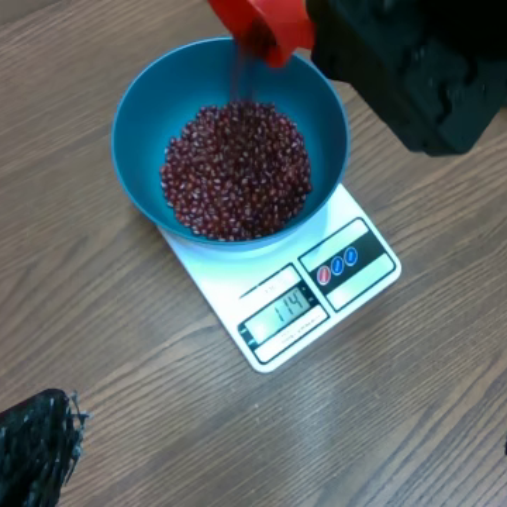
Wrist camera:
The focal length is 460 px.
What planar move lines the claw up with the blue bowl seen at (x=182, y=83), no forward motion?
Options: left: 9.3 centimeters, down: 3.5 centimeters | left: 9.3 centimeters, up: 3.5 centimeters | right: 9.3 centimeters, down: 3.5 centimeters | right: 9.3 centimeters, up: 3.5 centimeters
left: 9.3 centimeters, up: 3.5 centimeters
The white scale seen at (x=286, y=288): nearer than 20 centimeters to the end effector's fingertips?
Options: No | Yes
No
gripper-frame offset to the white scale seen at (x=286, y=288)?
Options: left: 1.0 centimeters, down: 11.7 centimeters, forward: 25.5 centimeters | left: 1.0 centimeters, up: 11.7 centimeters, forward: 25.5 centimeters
left: 1.0 centimeters, down: 11.7 centimeters, forward: 25.5 centimeters
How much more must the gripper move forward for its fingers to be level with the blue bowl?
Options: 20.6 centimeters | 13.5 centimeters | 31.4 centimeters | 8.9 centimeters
31.4 centimeters
